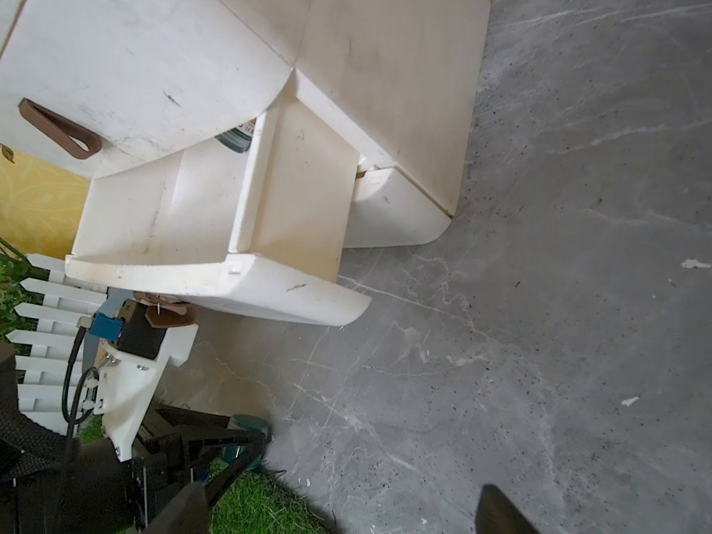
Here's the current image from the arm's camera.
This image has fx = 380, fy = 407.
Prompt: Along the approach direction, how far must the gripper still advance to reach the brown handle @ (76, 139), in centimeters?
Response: 17.3 cm

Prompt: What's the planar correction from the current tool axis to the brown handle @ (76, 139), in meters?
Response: left 0.154 m, then up 0.060 m

